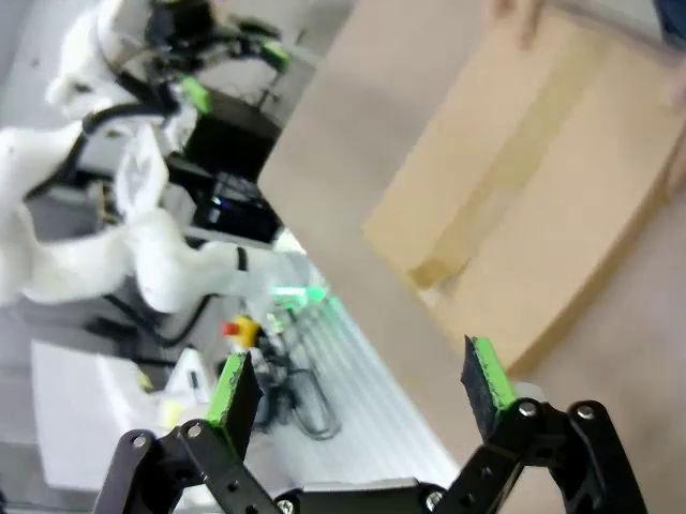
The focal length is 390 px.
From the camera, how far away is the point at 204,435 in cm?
9.7

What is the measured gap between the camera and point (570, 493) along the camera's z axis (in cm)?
8.2

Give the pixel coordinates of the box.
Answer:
[536, 205]

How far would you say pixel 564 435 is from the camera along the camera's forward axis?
91mm

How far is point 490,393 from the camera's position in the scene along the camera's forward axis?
108mm

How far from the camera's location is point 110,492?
0.235 ft
